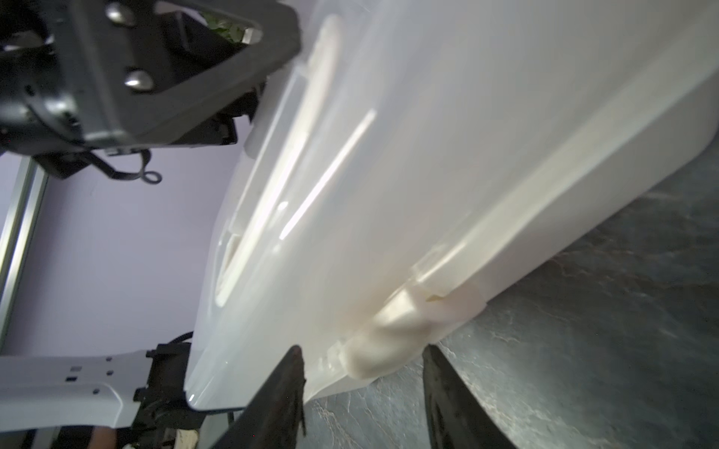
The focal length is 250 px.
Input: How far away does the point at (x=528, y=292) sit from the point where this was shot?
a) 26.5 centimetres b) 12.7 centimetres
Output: b
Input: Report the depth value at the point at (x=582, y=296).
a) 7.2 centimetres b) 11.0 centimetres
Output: b
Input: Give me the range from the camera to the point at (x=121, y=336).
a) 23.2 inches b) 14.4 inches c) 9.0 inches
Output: a
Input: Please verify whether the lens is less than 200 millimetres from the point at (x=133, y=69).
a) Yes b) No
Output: a
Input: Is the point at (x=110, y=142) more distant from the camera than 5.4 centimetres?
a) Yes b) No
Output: a
